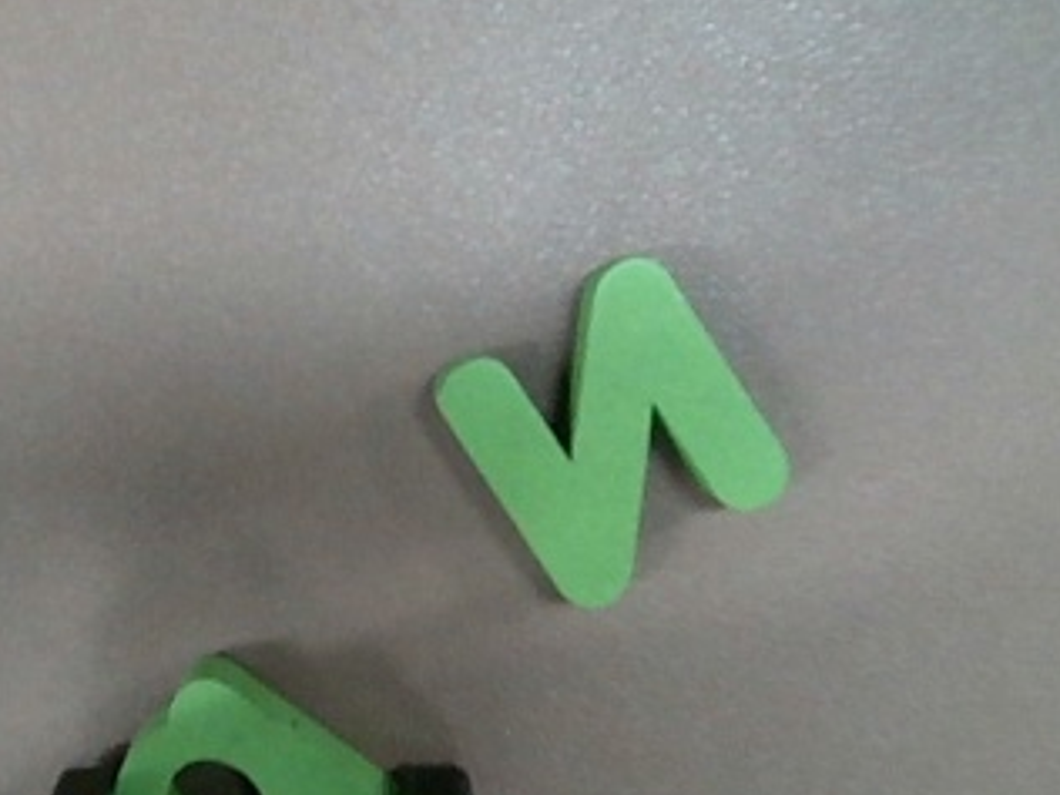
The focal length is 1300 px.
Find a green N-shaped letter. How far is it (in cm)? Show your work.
Position in the image: (652, 367)
Edge pixels: (503, 505), (725, 360)
Size in pixels = sqrt((725 - 503)^2 + (505 - 360)^2) = 265 px
True size ≈ 2.9 cm
Distance = focal length * true size / size in pixels = 1300 * 2.9 / 265 = 14.2 cm
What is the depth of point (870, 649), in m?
0.15
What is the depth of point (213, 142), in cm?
15.2
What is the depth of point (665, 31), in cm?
14.8
